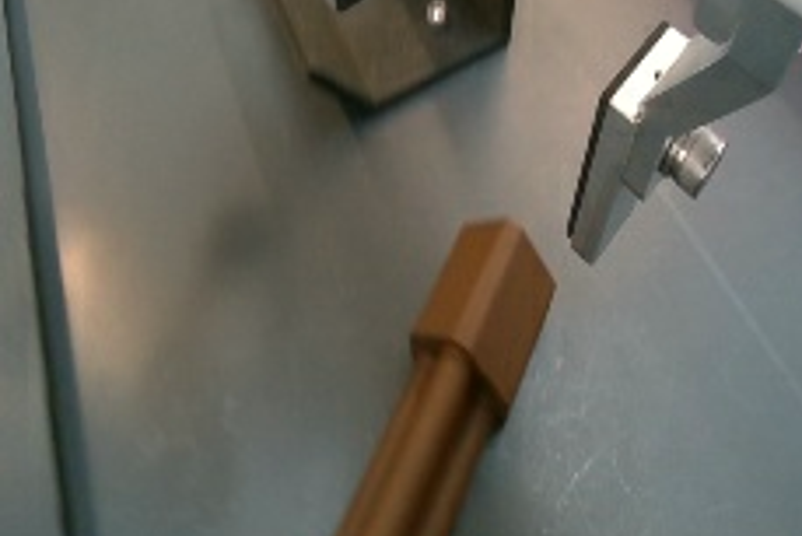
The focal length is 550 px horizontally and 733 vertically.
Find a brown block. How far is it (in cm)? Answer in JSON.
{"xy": [478, 331], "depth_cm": 17.8}
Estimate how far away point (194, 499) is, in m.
0.189
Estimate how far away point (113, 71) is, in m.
0.272
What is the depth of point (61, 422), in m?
0.200
